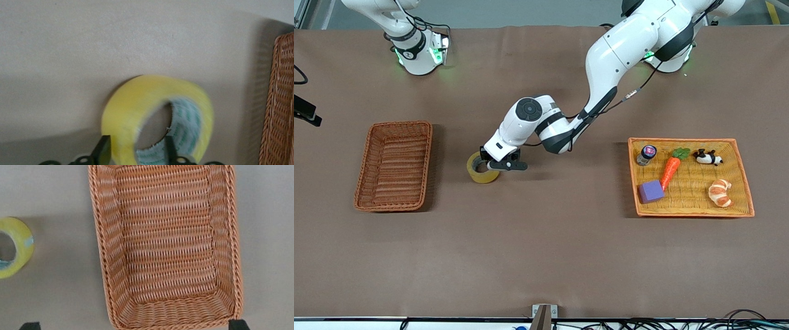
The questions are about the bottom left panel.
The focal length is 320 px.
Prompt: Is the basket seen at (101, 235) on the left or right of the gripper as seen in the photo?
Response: left

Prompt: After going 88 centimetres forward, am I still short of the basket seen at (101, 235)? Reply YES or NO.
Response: NO

